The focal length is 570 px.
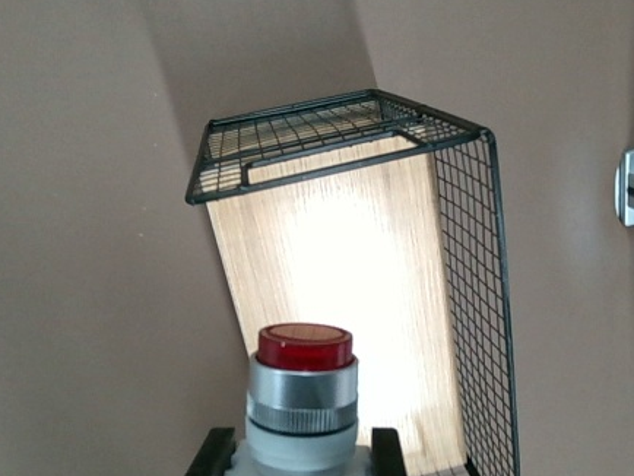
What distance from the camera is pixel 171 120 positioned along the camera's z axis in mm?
503

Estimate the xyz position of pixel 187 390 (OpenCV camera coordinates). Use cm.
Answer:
(-13.4, 15.9, 58.6)

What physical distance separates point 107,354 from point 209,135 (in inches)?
9.64

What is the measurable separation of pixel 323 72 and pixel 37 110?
24.4cm

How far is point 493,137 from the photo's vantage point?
287mm

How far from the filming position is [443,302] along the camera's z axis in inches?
16.20

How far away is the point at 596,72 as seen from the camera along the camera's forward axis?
538 millimetres

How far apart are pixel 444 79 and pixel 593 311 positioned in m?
0.317

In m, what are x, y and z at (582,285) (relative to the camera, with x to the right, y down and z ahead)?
(0.292, 0.052, 0.610)

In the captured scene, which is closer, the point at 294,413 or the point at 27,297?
the point at 294,413

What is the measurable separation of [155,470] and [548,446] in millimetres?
468

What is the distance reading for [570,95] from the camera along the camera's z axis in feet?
1.776

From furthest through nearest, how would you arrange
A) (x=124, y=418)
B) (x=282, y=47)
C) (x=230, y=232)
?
(x=124, y=418) → (x=282, y=47) → (x=230, y=232)

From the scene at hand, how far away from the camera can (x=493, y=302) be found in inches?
14.51

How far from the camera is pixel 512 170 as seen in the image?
558 mm

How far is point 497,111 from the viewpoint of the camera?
1.763 feet

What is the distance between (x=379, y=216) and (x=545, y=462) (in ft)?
1.593

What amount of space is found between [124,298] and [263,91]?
236 millimetres

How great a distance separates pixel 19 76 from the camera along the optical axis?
47.7 centimetres

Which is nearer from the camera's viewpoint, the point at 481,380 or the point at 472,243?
the point at 472,243

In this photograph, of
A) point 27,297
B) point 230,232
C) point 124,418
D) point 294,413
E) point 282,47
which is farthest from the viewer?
point 124,418

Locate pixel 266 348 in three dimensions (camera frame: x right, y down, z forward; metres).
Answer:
(-0.012, 0.027, 0.136)

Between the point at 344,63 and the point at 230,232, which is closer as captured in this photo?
the point at 230,232
